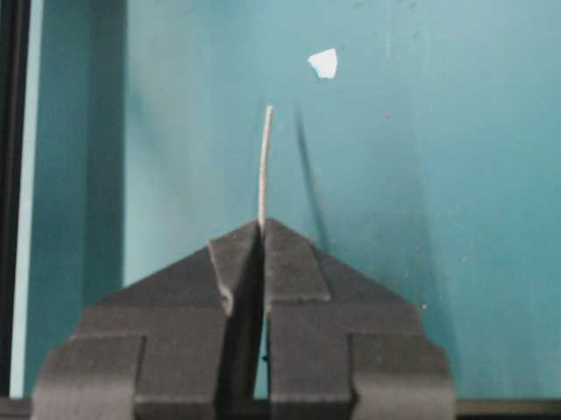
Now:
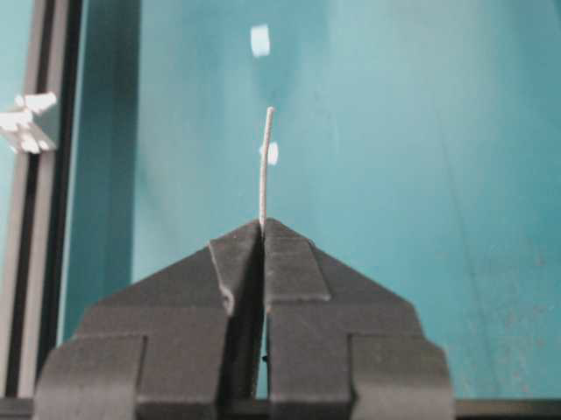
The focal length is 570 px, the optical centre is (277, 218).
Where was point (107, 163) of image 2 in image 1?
[85, 74]
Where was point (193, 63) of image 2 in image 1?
out of view
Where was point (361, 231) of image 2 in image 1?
[469, 170]
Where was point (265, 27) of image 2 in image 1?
out of view
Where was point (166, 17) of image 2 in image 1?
out of view
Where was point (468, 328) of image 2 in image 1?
out of view
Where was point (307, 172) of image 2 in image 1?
[383, 81]
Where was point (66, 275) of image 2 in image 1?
[32, 242]
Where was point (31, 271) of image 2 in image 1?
out of view
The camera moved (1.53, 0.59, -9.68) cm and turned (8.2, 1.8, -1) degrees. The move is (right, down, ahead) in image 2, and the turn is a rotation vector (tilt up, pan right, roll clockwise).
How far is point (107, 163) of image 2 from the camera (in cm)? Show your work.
Match in image 1: (85, 74)
Lens distortion: small
Without the rotation = (85, 74) rotated by (-8.2, -1.8, 1) degrees = (72, 154)
Parallax in x = 72 - 107 = -35 px
Pixels from centre = 72 - 277 = -205 px
Depth = (focal length * move right - pixels from centre * move ahead) / parallax = (570 * 1.53 - (-205) * (-9.68)) / (-35) = (872.1 - 1984.4) / (-35) = -1112.3 / (-35) = 31.8 cm
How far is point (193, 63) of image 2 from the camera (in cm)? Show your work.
Match in image 1: out of view, so can't triangulate
Depth ≈ 32.9 cm
